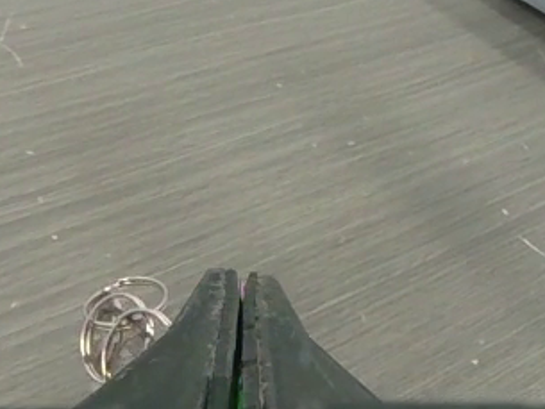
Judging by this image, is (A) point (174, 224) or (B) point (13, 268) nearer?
(B) point (13, 268)

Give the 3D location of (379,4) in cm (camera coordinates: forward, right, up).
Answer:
(55.6, 7.7, 14.4)

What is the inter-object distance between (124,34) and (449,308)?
0.886 feet

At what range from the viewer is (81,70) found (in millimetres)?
458

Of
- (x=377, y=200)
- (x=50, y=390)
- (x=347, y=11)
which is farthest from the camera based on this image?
(x=347, y=11)

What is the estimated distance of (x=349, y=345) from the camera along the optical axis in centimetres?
33.5

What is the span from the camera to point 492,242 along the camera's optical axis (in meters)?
0.39

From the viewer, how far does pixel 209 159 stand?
0.41 m

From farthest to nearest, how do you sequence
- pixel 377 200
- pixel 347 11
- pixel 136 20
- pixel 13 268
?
pixel 347 11, pixel 136 20, pixel 377 200, pixel 13 268

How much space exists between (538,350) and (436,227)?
81 mm

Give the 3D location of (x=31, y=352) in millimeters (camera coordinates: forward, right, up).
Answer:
(314, -99, -61)

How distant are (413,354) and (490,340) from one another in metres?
0.04

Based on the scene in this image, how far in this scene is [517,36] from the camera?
545mm

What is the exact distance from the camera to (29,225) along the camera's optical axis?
363mm

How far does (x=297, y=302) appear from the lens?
349 millimetres

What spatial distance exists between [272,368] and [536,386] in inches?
10.58

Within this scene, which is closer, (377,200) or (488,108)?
(377,200)

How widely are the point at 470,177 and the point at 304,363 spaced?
350mm

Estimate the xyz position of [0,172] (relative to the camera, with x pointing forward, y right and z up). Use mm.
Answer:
(388, -138, 16)

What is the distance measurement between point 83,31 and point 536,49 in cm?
30.8

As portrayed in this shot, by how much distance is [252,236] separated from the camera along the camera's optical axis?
1.232 feet

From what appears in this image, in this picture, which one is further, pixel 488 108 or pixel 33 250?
pixel 488 108

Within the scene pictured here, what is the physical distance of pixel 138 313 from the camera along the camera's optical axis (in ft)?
1.09
